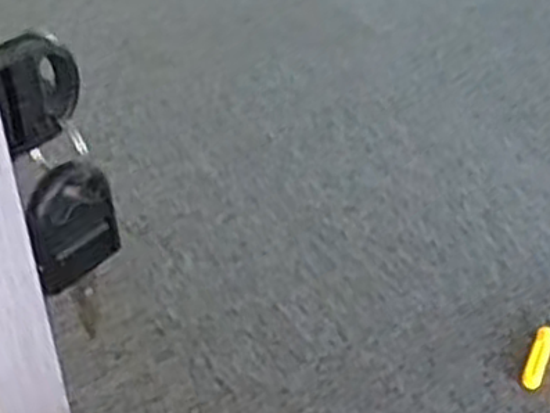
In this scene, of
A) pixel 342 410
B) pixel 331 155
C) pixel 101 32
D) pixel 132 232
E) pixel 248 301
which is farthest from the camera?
pixel 101 32

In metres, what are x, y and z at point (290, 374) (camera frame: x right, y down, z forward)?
(0.013, 0.148, 0.844)

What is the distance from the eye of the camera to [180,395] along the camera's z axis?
832 millimetres

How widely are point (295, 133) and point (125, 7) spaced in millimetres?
470

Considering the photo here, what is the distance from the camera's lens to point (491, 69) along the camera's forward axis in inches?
51.31

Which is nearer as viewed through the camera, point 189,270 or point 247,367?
point 247,367

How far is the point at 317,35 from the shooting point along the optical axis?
1.379m

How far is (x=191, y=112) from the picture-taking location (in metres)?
1.225

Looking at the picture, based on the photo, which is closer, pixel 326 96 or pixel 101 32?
pixel 326 96

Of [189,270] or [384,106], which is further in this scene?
[384,106]

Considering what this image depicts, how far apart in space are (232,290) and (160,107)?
0.373 m

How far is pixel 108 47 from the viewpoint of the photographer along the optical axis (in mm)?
1384

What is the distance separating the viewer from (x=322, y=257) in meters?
0.981

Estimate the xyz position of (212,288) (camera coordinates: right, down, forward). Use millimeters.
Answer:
(-61, 81, 951)

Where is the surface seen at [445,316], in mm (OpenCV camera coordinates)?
(162, 104, 904)

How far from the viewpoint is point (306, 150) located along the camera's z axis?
1.146 metres

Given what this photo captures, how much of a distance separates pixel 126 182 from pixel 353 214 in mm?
258

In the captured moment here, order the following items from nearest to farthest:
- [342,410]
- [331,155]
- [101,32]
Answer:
[342,410]
[331,155]
[101,32]

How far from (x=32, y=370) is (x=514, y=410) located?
0.674 meters

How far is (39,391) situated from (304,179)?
0.904 meters

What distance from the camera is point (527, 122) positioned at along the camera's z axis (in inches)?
47.47

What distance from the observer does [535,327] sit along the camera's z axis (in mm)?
882

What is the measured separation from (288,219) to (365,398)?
270mm
